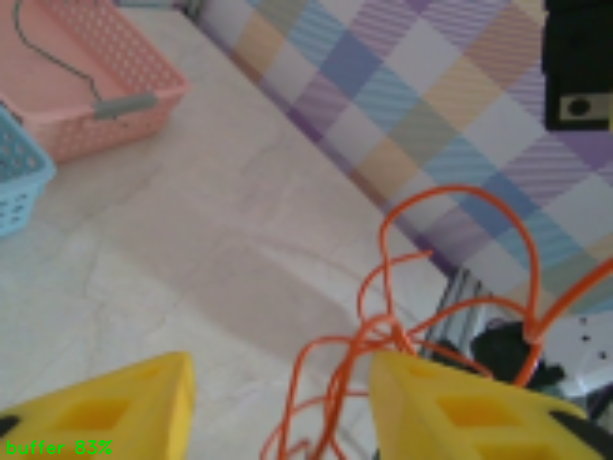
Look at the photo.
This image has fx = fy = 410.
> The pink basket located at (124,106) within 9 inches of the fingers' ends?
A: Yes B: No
B
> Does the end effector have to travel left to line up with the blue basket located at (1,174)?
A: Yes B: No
A
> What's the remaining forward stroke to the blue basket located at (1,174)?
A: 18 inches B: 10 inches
B
